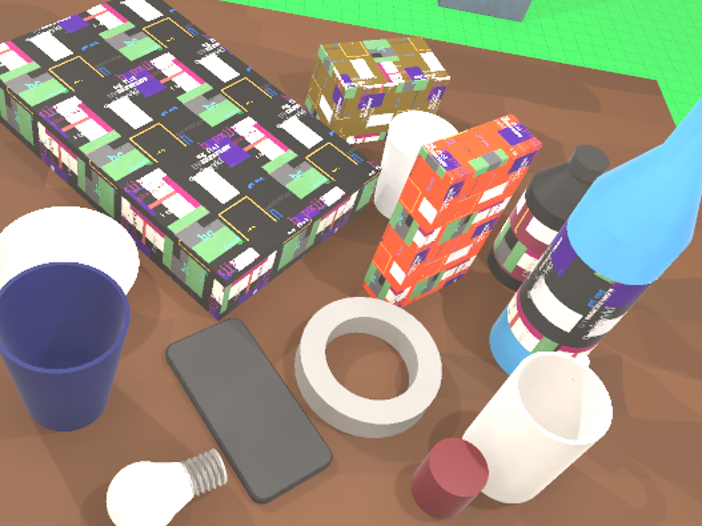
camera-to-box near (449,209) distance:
58 centimeters
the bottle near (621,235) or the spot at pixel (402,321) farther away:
the spot at pixel (402,321)
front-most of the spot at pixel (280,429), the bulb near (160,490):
the bulb near (160,490)
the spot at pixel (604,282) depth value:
56 centimeters
